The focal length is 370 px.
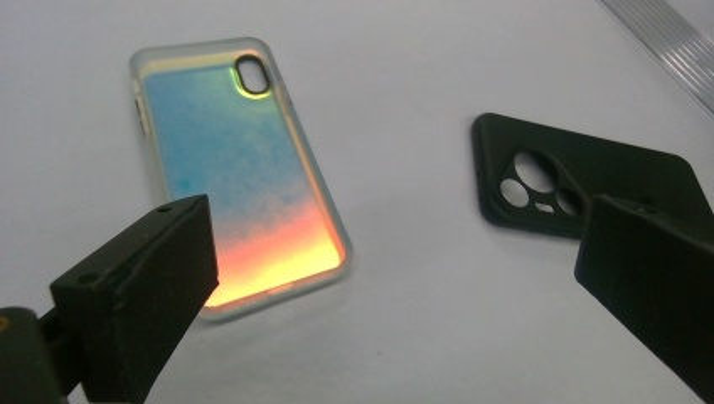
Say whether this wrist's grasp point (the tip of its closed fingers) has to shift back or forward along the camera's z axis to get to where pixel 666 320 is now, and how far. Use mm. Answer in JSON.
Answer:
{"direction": "back", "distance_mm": 39}

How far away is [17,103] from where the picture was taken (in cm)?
17.2

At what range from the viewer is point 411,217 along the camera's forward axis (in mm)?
194

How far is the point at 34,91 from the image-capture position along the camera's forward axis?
177mm

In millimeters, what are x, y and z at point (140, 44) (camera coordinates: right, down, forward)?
(-122, -89, 204)

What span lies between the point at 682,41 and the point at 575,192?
27.3 cm

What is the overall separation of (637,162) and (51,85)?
34.6cm

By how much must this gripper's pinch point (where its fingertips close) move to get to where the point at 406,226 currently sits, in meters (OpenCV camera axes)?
(0.016, 0.011, 0.079)

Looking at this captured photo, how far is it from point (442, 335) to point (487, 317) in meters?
0.027

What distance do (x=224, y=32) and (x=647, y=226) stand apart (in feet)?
0.761

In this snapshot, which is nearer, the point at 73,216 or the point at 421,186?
the point at 73,216

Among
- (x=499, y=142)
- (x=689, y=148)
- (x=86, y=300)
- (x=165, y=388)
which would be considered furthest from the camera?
(x=689, y=148)

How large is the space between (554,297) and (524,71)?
17.2 centimetres

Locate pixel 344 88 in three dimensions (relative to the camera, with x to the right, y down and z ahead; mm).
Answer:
(-8, -70, 225)

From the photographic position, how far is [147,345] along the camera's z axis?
2.56 inches

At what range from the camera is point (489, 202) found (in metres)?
0.199

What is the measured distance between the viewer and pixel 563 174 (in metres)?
0.219

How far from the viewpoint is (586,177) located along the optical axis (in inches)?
8.81

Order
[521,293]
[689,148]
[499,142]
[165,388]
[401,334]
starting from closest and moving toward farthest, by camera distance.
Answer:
[165,388] < [401,334] < [521,293] < [499,142] < [689,148]

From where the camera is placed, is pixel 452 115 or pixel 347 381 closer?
pixel 347 381

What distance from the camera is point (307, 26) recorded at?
243 millimetres

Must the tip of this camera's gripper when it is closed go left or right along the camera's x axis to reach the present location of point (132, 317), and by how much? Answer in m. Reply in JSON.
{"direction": "left", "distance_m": 0.048}

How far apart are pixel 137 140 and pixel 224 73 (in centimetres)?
6.2

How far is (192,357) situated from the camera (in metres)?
0.142

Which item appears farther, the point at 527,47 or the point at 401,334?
the point at 527,47

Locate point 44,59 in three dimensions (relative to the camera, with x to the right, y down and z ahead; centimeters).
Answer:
(-16.0, -7.3, 18.6)

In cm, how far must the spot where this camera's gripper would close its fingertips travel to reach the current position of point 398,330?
7.9
